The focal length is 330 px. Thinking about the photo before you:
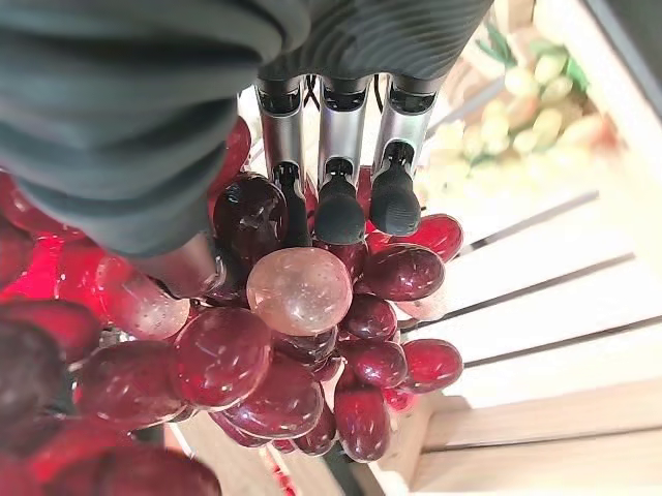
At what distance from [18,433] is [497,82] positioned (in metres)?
0.456

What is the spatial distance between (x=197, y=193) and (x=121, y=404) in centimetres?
5.3

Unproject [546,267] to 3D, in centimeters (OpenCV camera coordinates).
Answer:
(27.7, 0.5, 39.1)

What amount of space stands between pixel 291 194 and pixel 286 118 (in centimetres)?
2.8

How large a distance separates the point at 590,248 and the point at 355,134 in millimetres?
378

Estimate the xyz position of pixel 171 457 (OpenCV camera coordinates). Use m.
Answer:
(-0.030, 0.041, 0.069)

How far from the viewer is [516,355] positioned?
44.5 cm

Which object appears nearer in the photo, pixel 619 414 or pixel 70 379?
pixel 70 379

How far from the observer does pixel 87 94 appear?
0.042 meters

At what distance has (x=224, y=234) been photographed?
105mm

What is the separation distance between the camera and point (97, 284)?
82 mm

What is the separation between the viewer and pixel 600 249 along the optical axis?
35.9cm

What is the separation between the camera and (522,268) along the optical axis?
1.329ft

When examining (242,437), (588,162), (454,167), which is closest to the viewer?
(242,437)

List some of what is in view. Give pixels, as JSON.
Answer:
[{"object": "red grapes", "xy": [280, 362]}]

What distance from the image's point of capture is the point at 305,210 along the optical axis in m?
0.125

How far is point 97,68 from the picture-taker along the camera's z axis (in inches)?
1.62

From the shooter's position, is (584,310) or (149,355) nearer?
(149,355)
